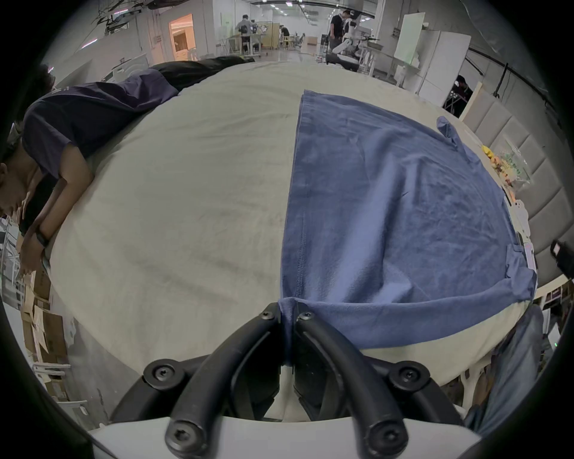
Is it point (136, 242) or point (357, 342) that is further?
point (136, 242)

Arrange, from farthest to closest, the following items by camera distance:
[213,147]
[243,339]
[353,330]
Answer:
[213,147] → [353,330] → [243,339]

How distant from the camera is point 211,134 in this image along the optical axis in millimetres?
226

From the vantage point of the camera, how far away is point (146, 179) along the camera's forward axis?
0.605ft

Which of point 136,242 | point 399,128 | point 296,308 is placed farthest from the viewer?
point 399,128

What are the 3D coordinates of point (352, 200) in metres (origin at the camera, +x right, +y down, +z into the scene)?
(0.074, -0.034, 0.182)

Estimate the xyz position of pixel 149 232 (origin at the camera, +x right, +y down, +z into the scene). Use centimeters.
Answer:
(-15.5, 0.3, 15.0)

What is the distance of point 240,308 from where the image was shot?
127 millimetres

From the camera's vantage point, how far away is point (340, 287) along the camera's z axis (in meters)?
0.13

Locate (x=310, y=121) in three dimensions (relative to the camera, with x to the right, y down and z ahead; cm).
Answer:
(3.9, -18.5, 24.9)

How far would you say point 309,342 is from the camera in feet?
0.23

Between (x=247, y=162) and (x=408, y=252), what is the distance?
21.5cm

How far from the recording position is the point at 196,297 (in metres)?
0.13

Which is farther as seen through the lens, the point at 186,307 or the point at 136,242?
the point at 136,242

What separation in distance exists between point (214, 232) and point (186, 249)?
0.106 ft

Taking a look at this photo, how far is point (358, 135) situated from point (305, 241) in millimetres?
215

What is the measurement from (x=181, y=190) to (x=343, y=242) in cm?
19.1

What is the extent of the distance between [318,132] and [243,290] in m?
0.24

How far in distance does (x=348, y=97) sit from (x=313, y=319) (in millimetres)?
486

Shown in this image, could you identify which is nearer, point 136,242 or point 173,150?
point 136,242

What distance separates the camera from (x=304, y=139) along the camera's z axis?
222 millimetres

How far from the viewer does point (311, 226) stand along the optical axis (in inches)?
6.40

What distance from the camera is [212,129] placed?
23.4 centimetres
